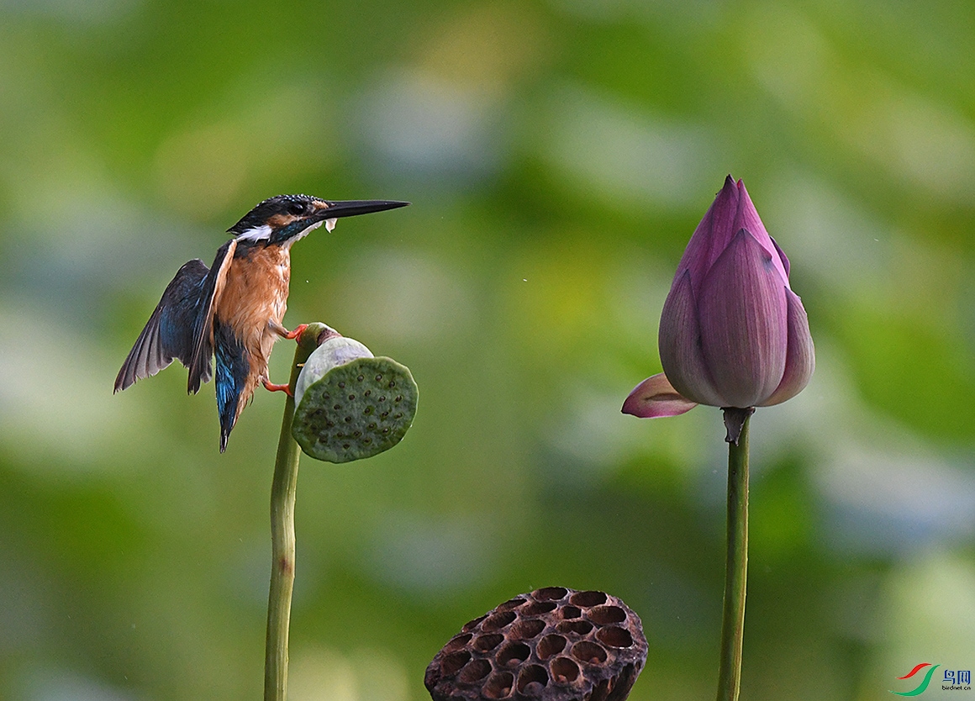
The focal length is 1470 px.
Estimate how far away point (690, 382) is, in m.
0.646
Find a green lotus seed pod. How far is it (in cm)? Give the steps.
Position in the image: (351, 402)
Endpoints: (292, 430), (412, 376)
Size in the image = sqrt((412 - 292)^2 + (430 - 376)^2) = 132 px
Real size ≈ 5.6 cm
Distance = focal length * real size / size in the image = 1470 * 5.6 / 132 = 62.4 cm
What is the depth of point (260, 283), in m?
0.722
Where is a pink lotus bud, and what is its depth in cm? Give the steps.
Position in the image: (730, 318)
Endpoints: (714, 406), (744, 185)
Size in the image = sqrt((744 - 714)^2 + (406 - 185)^2) = 223 px
Real size ≈ 9.7 cm
Distance = focal length * real size / size in the image = 1470 * 9.7 / 223 = 63.9 cm
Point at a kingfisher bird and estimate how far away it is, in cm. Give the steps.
Position in the image: (234, 303)
Endpoints: (117, 391), (318, 201)
Size in the image = sqrt((318 - 117)^2 + (391 - 201)^2) = 277 px
Real size ≈ 13.7 cm
Distance = focal length * real size / size in the image = 1470 * 13.7 / 277 = 72.7 cm
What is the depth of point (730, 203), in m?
0.657
